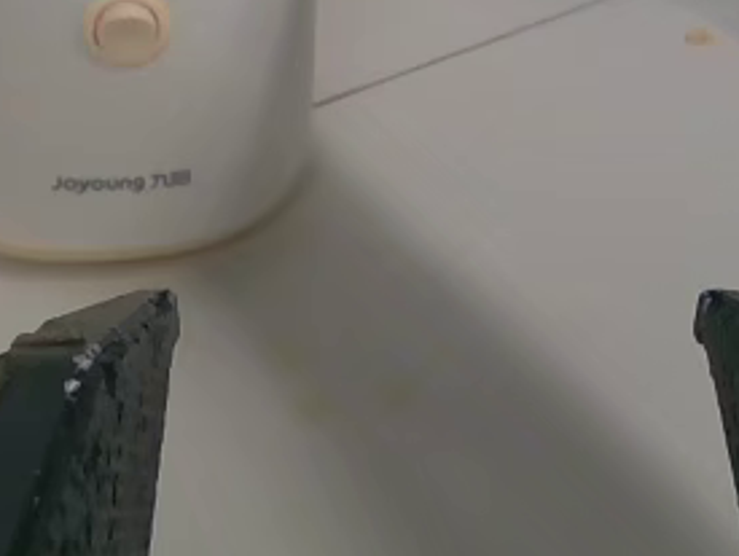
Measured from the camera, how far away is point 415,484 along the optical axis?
262 millimetres

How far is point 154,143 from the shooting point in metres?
0.281

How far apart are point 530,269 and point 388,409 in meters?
0.079

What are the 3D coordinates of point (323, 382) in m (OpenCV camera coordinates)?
(-0.013, 0.028, 0.286)

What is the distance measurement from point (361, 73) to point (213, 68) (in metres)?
0.134

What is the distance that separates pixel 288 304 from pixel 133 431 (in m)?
0.220

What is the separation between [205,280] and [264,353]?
0.033 metres

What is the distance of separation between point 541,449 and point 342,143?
141 mm

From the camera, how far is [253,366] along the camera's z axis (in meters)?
0.286

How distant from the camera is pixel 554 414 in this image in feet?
0.945

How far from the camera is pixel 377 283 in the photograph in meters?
0.319

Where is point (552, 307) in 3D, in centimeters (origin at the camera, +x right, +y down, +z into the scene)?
(5.5, 0.9, 32.2)

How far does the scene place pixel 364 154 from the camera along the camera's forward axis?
366mm

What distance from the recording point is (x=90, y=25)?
0.842 ft

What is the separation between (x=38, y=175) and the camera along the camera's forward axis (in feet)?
0.921

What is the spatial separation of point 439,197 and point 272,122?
0.075m

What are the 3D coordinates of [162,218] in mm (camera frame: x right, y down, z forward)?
(-59, -17, 298)

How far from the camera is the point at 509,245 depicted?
0.342 metres
